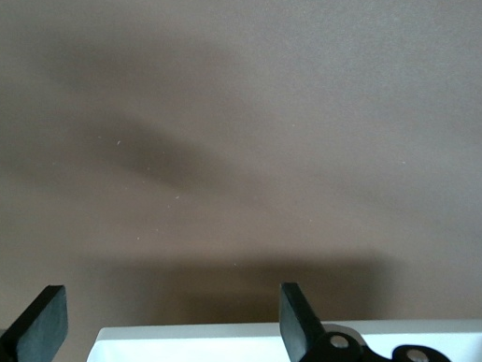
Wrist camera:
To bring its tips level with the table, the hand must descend 5 inches.
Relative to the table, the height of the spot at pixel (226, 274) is 0 inches.
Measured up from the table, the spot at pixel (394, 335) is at 3 inches.
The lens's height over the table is 10 inches.
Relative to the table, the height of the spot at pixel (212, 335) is 3 inches.
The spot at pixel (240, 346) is 3 inches above the table.
